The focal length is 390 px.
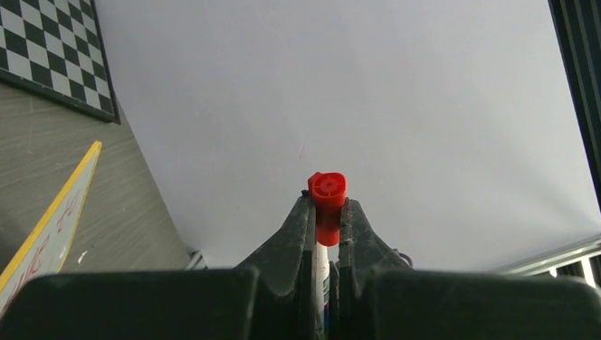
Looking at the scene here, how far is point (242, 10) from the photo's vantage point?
81.3 centimetres

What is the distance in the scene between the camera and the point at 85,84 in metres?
0.71

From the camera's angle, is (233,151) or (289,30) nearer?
(289,30)

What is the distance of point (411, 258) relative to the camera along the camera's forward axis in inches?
35.40

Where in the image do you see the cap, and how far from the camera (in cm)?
(327, 195), 13.1 cm

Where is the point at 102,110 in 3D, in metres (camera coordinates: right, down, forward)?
(-0.359, -0.109, 0.738)

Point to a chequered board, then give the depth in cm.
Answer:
(22,18), 61.3 cm

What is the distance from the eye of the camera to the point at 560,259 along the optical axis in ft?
2.82

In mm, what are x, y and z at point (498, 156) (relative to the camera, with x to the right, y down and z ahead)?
(438, -29, 831)

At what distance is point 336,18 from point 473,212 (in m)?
0.53

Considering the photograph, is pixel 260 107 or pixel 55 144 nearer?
pixel 55 144

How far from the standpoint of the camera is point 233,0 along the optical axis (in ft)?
2.66

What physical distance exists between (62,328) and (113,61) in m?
0.94

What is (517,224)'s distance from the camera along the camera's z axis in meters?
0.86

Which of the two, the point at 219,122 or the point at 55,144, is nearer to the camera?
the point at 55,144

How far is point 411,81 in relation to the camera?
812mm

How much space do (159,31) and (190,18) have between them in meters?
0.07

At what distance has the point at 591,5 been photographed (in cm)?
206.8

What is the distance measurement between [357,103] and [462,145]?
9.73 inches
